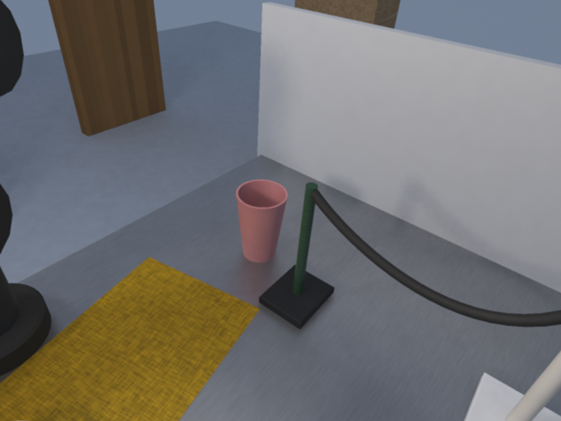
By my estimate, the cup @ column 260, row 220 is 22 in from the camera.
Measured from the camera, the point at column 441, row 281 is 25 in away.
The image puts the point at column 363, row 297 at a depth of 23 in.
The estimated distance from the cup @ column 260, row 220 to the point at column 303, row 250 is 4 in.
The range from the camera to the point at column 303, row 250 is 20 in.
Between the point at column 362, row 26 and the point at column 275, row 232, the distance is 14 in.
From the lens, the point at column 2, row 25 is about 15 in away.
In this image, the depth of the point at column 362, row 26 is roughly 25 in.
